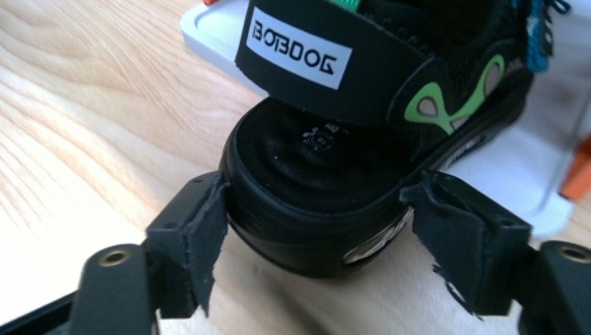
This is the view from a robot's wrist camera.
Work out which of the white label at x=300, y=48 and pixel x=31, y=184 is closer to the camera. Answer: white label at x=300, y=48
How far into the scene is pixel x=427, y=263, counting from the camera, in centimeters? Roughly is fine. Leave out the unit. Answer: 13
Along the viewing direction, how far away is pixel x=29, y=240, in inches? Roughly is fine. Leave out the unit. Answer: 5
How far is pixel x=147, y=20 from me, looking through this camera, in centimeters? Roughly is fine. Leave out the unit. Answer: 22
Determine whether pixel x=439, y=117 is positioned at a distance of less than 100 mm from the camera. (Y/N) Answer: Y
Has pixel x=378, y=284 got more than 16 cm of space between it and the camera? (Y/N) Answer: N
